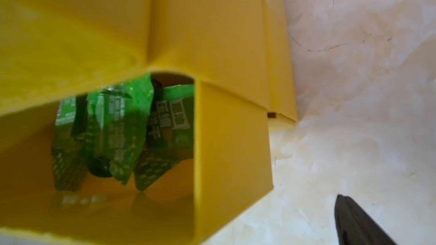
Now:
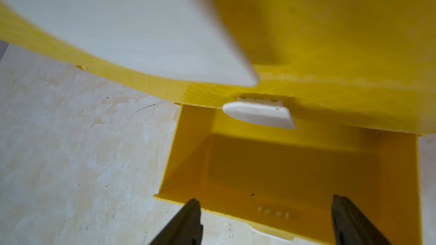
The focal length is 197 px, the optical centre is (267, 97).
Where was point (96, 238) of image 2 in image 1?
out of view
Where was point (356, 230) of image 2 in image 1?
on the gripper
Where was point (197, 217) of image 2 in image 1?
on the gripper
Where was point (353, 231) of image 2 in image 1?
on the gripper
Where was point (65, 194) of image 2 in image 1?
out of view
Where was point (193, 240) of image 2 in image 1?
on the gripper
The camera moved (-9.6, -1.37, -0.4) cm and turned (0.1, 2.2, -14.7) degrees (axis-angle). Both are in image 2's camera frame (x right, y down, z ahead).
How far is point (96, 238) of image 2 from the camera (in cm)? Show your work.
In image 1: out of view, so can't triangulate
Depth by eye: about 23.8 cm
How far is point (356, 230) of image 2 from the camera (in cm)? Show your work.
In image 1: it moves with the camera, so can't triangulate
Depth by eye: about 7.1 cm
